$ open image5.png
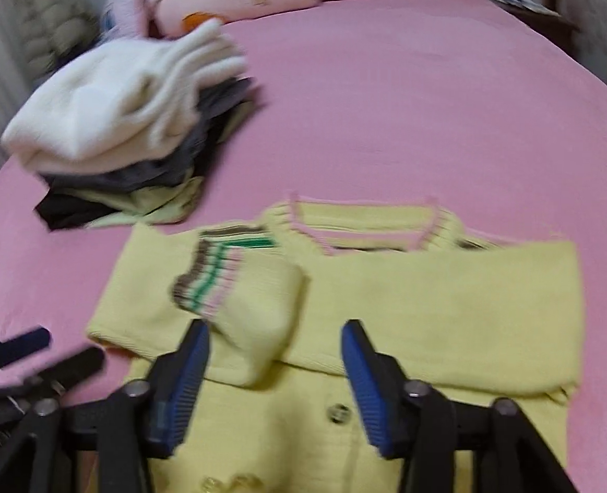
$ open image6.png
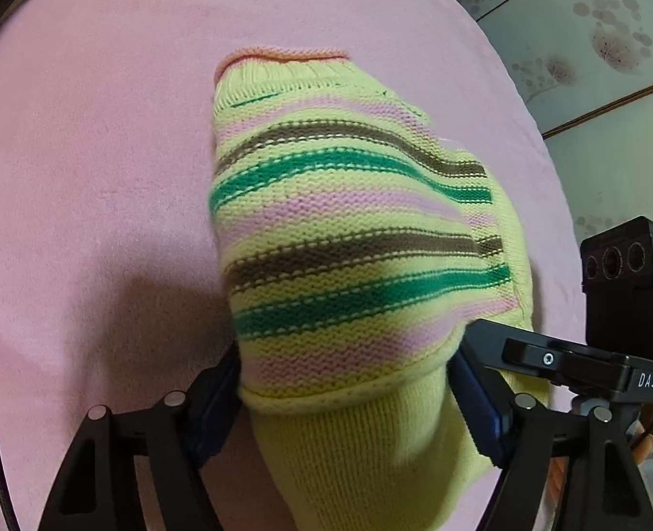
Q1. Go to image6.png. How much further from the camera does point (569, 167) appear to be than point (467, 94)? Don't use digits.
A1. Twenty inches.

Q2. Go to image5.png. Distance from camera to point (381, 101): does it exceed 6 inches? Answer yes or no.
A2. Yes.

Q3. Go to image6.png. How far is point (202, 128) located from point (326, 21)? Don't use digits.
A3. Six inches.

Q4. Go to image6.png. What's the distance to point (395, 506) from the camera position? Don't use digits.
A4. Three inches.

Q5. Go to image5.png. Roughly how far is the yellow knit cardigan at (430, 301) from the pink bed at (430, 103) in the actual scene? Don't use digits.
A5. Twelve inches.

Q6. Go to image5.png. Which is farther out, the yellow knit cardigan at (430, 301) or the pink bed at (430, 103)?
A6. The pink bed.

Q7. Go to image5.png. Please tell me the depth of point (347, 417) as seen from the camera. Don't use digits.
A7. Seven inches.

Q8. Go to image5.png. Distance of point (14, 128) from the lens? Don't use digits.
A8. Ten inches.

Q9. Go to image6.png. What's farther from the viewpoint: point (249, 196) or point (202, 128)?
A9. Point (202, 128).

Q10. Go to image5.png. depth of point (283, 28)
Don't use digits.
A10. Twenty-nine inches.

